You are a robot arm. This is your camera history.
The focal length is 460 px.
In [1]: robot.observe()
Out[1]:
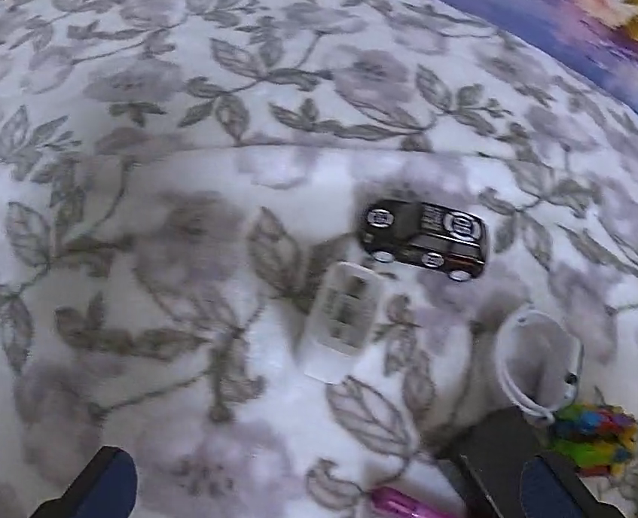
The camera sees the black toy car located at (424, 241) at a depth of 9 inches.
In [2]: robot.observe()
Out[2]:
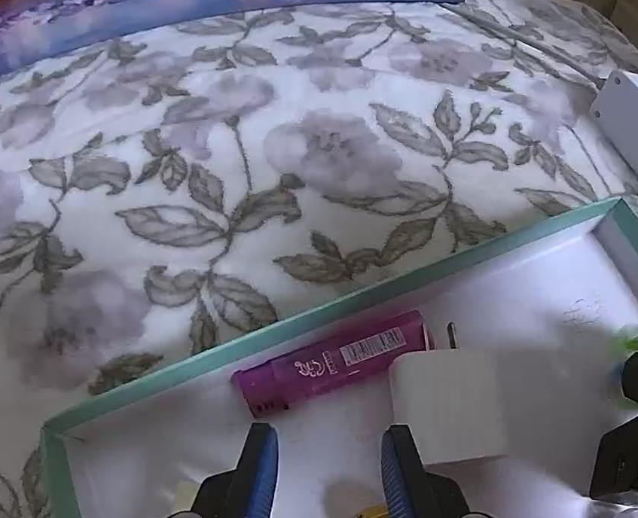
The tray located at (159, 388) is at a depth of 6 inches.
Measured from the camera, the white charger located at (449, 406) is 6 inches away.
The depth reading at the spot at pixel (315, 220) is 9 inches.
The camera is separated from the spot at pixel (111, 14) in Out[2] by 12 inches.
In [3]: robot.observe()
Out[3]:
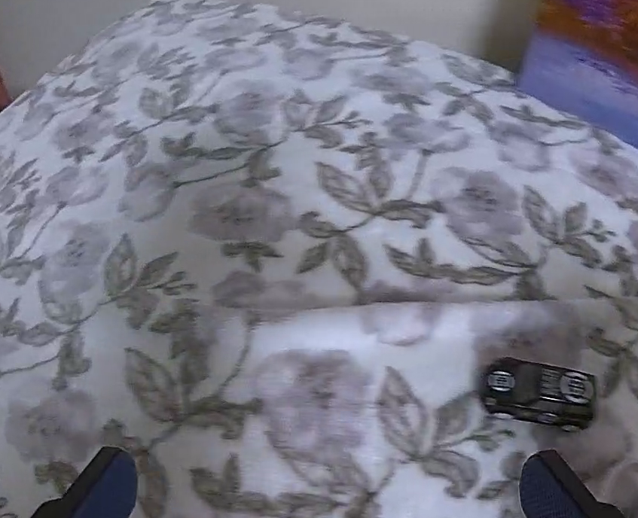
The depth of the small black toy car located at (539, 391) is 9 inches.
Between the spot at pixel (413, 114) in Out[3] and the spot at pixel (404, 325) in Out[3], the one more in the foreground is the spot at pixel (404, 325) in Out[3].
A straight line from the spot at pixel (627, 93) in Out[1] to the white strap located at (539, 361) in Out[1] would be 12 inches long.
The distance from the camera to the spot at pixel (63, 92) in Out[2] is 11 inches.
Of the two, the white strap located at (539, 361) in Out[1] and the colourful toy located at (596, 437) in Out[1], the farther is the white strap.
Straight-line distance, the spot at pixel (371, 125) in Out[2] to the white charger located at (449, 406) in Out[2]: 7 inches.
